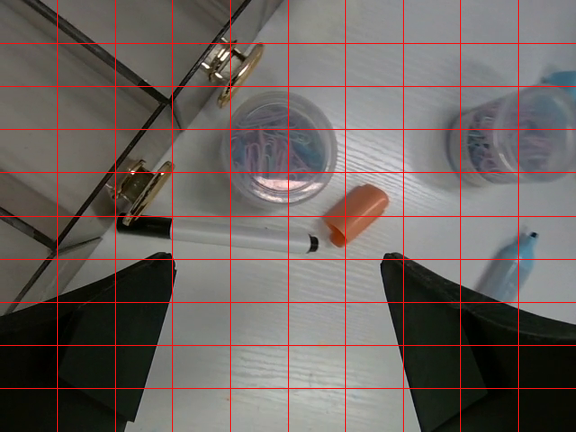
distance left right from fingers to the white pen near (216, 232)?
1.5 inches left.
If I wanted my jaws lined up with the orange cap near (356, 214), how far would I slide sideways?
1.9 inches right.
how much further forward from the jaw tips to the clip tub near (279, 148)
2.6 inches.
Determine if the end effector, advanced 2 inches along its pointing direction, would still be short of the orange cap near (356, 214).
Yep.
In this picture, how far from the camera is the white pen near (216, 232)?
8.5 inches.
